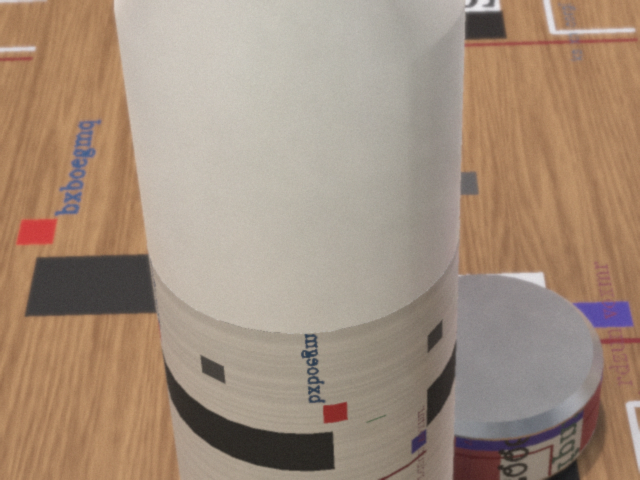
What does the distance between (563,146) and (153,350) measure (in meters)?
0.22

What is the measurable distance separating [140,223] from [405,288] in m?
0.29

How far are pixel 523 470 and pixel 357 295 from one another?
179 mm

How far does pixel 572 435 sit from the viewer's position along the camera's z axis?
1.841 ft

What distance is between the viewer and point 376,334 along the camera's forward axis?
418 millimetres

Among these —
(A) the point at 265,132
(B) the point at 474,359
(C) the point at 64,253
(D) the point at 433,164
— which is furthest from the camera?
(C) the point at 64,253

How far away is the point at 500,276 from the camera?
1.980ft

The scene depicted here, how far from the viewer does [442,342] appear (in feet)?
1.46

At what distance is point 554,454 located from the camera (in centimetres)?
56.0

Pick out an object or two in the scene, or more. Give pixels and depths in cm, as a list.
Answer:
- can (521,380): 56.1 cm

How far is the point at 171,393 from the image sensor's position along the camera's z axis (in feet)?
1.53

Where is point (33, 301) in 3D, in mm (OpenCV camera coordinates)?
(-119, 26, 654)

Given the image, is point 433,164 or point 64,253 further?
point 64,253

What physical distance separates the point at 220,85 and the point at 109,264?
12.50 inches

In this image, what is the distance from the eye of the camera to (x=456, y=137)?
1.330ft

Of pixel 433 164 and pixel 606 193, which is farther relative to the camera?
pixel 606 193

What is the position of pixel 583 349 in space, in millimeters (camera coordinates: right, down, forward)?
(96, 40, 572)

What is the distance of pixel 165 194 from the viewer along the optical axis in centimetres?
40.0
